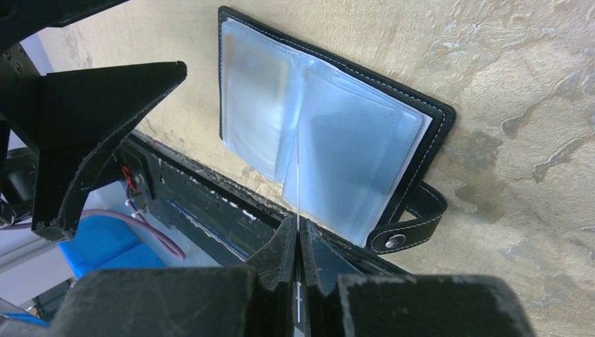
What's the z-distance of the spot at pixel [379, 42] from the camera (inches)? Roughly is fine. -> 6 inches.
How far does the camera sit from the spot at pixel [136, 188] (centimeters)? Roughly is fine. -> 46 centimeters.
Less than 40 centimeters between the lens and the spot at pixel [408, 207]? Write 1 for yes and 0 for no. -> 1
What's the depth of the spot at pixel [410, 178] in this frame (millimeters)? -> 153 millimeters.
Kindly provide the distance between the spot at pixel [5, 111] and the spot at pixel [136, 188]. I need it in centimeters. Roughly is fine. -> 35 centimeters.
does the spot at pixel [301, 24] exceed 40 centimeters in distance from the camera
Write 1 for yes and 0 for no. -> 0
